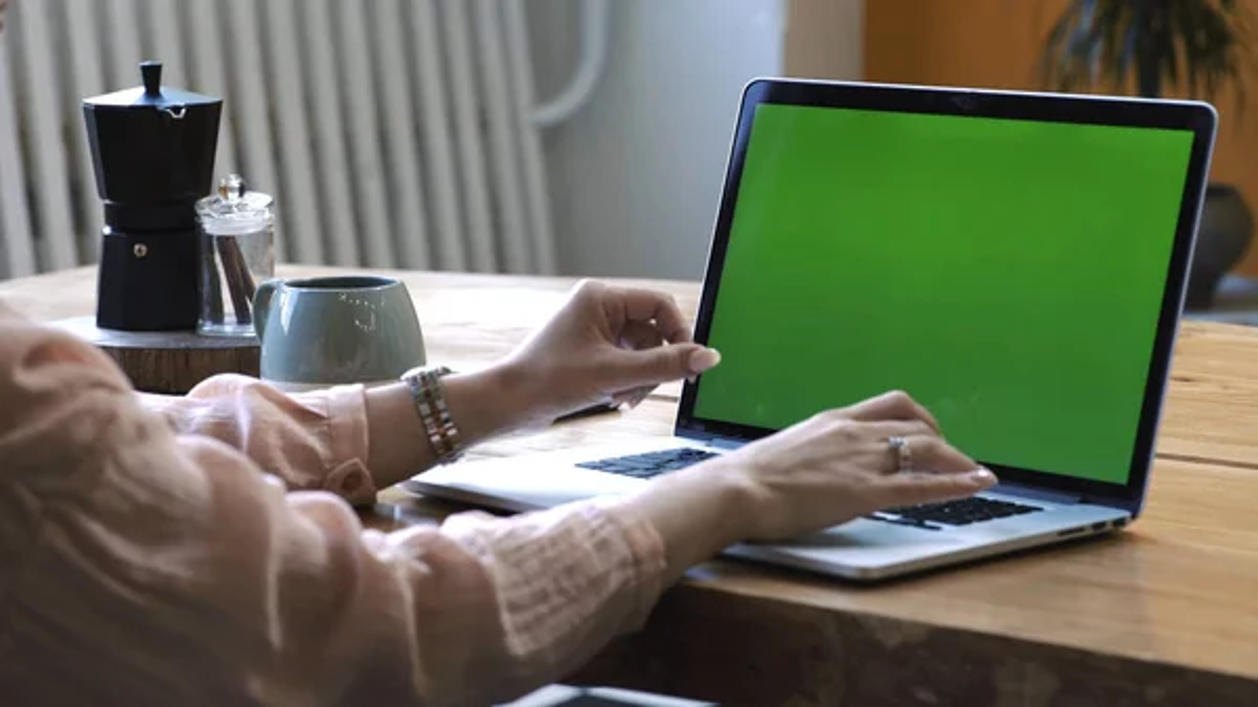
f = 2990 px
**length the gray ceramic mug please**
It measures roughly 0.10 metres.

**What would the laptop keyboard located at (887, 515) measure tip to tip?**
It measures roughly 0.25 metres.

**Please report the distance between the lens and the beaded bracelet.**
1.73 metres from the camera.

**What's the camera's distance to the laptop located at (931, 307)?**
1.69 metres or so.

